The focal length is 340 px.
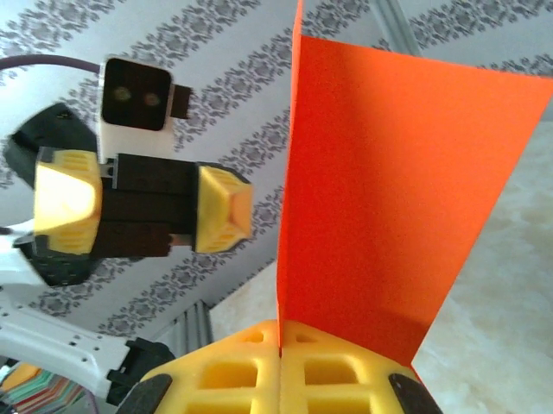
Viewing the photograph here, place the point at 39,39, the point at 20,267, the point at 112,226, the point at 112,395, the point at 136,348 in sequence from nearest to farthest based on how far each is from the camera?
the point at 112,226 < the point at 20,267 < the point at 112,395 < the point at 136,348 < the point at 39,39

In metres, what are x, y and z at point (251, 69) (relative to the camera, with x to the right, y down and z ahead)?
(-0.054, -0.295, 0.707)

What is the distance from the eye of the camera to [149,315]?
781mm

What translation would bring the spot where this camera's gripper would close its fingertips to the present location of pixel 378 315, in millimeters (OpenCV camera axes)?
(33, -1, 17)

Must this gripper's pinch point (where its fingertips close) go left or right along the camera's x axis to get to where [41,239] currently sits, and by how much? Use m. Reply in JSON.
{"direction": "left", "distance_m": 0.111}

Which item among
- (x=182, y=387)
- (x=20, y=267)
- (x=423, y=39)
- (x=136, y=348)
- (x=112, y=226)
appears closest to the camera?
(x=182, y=387)

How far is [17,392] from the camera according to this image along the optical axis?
0.738 m

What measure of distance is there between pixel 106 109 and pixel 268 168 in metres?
0.563

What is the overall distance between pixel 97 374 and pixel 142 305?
0.359 meters

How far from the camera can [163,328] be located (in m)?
0.790

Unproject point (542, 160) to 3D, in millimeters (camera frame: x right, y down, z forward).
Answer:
(403, -76, 510)

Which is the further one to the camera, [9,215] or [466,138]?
[9,215]

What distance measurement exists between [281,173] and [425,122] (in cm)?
69.4

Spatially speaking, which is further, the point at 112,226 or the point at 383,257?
the point at 112,226

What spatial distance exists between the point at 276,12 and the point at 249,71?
0.129 m

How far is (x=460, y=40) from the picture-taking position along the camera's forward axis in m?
0.656

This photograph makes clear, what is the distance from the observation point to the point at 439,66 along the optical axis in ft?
0.282

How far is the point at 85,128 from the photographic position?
28.5cm

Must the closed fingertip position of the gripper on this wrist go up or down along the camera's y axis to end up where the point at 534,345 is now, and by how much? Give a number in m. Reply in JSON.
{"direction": "down", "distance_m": 0.095}

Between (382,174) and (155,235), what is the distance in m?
0.175

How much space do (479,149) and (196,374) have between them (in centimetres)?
8.9

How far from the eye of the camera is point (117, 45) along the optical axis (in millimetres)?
631

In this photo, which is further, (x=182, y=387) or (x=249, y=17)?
(x=249, y=17)

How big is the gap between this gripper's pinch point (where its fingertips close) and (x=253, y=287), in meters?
0.632

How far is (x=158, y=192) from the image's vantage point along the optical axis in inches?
9.07

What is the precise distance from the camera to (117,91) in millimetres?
214

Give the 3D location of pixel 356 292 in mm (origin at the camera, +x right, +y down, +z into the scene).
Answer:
(25, 26, 108)
